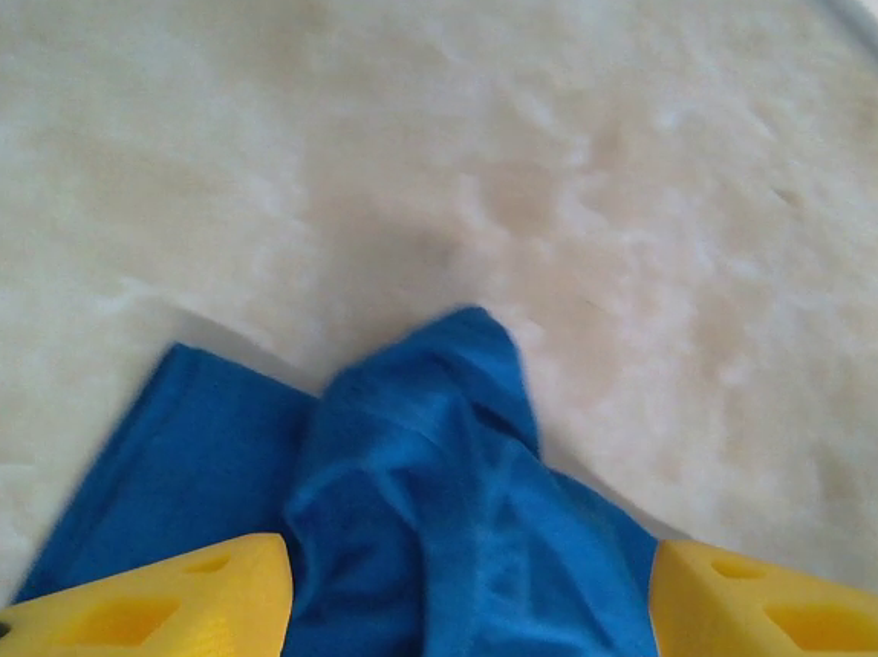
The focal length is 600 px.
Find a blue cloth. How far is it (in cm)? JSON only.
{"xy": [470, 579], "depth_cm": 19.6}
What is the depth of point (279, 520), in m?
0.21
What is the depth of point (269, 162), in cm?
21.7
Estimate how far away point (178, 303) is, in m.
0.20
